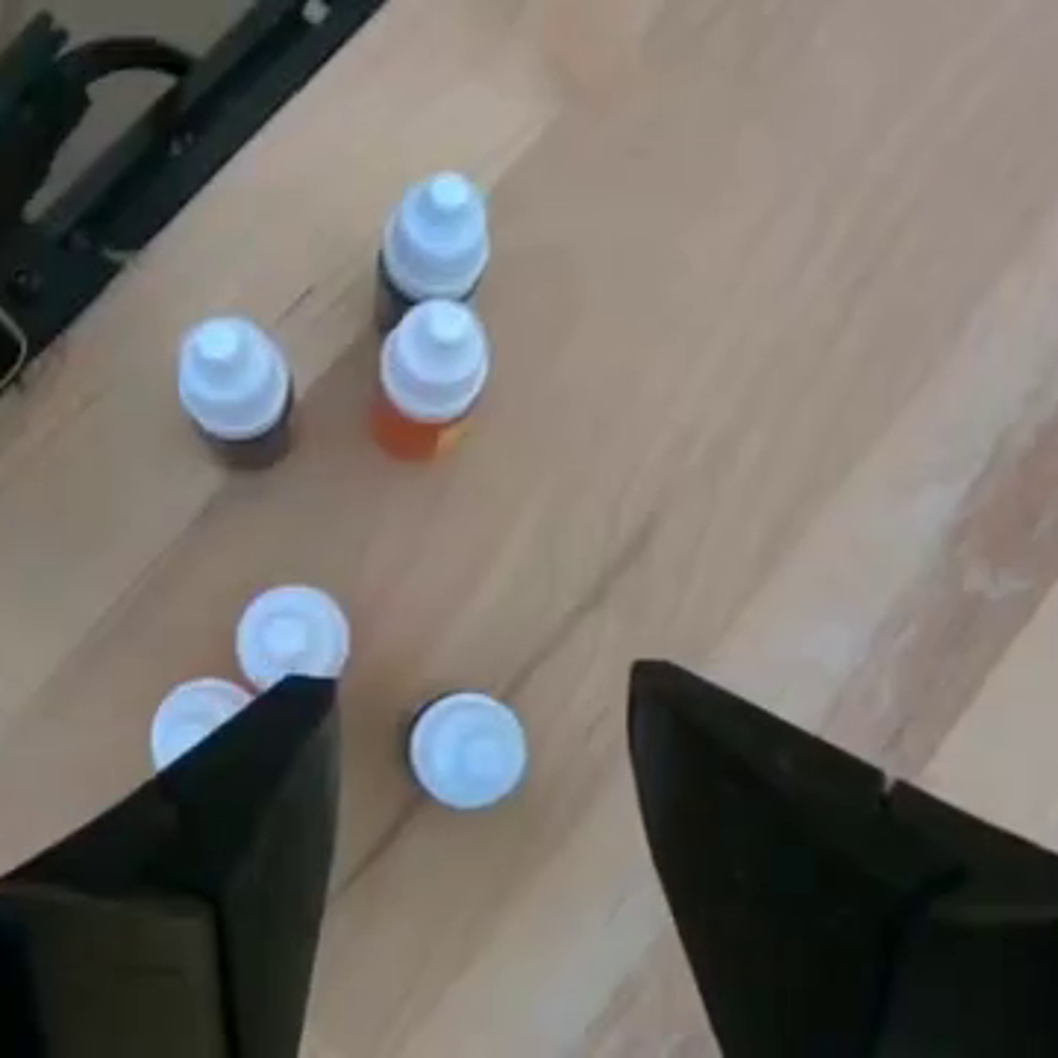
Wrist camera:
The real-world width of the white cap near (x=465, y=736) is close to 18 mm.
